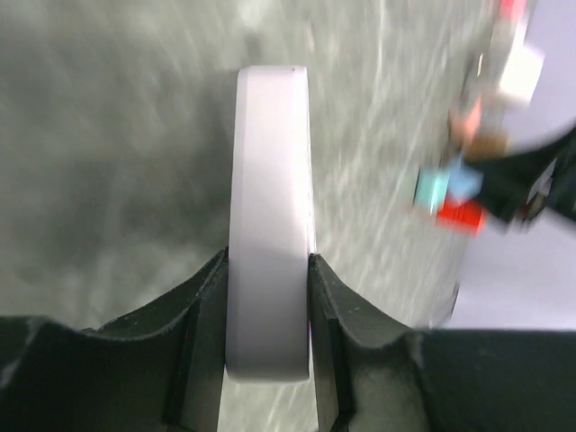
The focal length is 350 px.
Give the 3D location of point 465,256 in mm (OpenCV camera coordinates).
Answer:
(399, 86, 781)

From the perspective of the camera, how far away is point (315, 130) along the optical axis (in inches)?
9.93

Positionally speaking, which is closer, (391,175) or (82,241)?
(82,241)

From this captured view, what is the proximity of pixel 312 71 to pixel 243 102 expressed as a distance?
0.332 feet

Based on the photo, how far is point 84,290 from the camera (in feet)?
0.530

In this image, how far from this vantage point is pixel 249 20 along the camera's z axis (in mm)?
184

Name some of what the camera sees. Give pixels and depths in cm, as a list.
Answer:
- white power strip (269,180): 13.8 cm

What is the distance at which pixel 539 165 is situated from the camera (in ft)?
1.210

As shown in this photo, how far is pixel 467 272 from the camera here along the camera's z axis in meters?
0.789

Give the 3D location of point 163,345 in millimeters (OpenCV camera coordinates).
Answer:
(-22, 22, 62)

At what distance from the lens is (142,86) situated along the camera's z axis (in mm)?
154

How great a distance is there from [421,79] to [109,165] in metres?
0.318

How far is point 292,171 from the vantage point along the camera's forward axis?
139 millimetres

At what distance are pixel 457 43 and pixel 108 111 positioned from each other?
15.67 inches

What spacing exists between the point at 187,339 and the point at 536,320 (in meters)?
0.861

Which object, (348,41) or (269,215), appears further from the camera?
(348,41)

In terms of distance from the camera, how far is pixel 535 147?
1.242 ft

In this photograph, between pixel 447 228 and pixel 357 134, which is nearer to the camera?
pixel 357 134
